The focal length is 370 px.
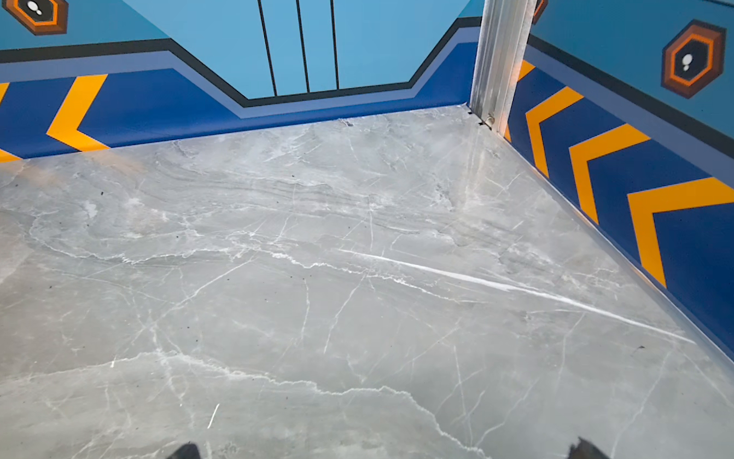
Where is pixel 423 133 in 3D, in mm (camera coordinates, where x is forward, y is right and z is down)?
(401, 62, -95)

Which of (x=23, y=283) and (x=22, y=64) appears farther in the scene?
(x=22, y=64)

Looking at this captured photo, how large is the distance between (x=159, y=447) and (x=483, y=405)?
0.162 meters

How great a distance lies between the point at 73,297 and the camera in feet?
0.816

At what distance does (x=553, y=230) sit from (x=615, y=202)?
0.337 ft

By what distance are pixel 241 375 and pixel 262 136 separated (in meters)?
0.263

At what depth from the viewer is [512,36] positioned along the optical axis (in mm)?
424

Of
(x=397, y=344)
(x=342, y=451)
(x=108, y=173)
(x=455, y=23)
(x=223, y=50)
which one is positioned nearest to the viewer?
(x=342, y=451)

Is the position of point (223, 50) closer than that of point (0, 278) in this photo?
No

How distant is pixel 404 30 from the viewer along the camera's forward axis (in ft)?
1.423

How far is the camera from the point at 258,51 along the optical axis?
0.412 m

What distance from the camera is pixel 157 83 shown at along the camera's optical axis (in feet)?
1.331

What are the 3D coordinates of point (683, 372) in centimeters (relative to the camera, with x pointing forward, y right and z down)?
(19.3, 17.9, 7.5)

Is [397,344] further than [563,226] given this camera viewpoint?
No

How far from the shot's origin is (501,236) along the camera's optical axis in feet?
0.916

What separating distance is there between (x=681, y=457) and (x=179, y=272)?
0.307m

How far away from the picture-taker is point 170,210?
1.032ft

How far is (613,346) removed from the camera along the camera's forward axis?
207mm

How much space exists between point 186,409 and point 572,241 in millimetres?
276

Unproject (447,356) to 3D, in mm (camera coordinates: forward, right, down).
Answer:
(207, 47, 69)

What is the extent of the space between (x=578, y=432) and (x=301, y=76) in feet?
1.339

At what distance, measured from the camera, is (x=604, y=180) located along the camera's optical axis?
342 mm

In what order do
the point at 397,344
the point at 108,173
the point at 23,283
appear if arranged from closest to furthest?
the point at 397,344
the point at 23,283
the point at 108,173
